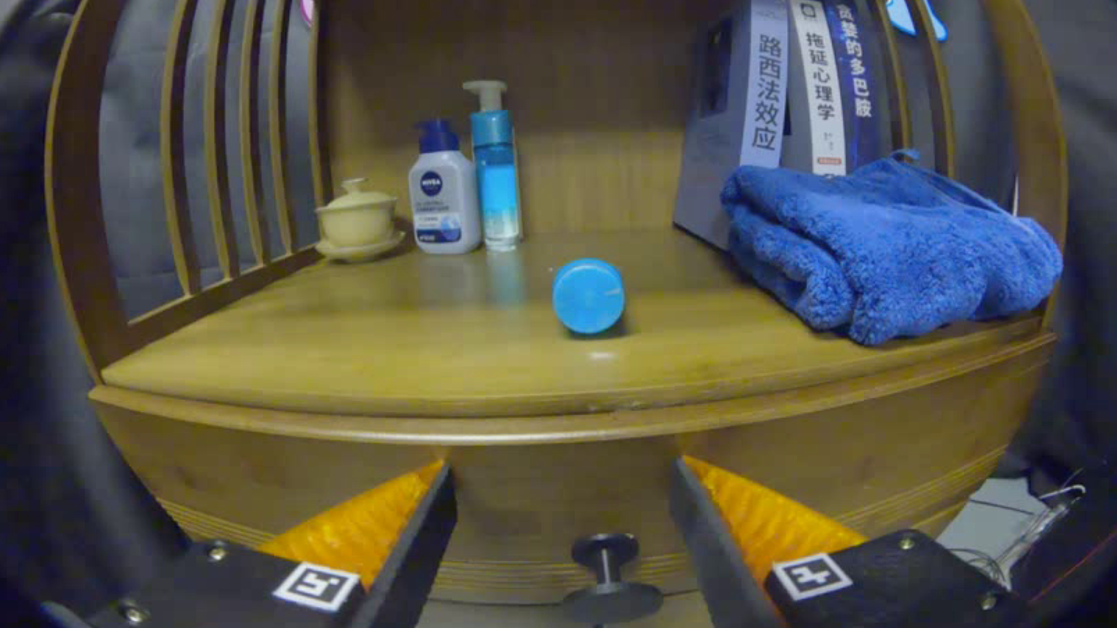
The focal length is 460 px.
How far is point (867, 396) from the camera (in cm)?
14.3
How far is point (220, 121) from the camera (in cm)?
25.7
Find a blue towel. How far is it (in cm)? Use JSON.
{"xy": [882, 251], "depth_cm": 15.2}
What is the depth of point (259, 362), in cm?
18.1
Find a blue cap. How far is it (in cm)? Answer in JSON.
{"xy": [586, 286], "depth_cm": 19.9}
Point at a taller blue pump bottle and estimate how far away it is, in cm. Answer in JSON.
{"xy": [493, 135], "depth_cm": 38.5}
